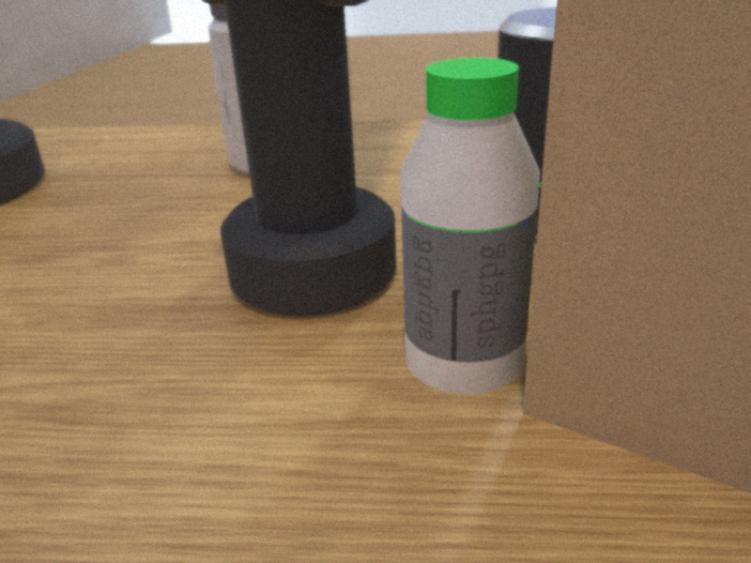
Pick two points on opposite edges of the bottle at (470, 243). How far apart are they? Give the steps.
Real span: about 12.1 cm
Edges: (470, 58), (470, 393)
Apparent span = 393 - 58 = 335 px
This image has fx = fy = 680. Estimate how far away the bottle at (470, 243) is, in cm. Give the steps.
Distance from the camera = focal length * real span / apparent span = 680 * 12.1 / 335 = 24.6 cm
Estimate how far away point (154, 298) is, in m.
0.331
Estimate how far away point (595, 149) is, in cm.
18.9
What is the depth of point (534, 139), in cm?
33.7
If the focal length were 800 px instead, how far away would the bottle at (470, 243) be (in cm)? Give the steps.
Distance from the camera = focal length * real span / apparent span = 800 * 12.1 / 335 = 28.9 cm
